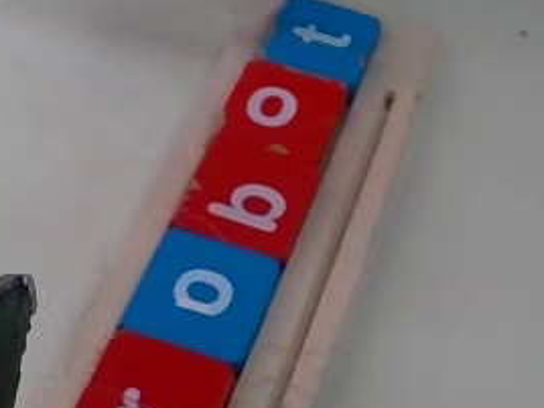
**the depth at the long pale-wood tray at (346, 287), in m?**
0.203 m

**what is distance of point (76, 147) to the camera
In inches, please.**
9.1 in

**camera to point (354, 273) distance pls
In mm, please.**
206 mm

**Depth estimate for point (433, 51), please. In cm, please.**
25.5 cm

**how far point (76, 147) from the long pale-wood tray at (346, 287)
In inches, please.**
3.5 in

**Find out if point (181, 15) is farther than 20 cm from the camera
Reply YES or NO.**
YES

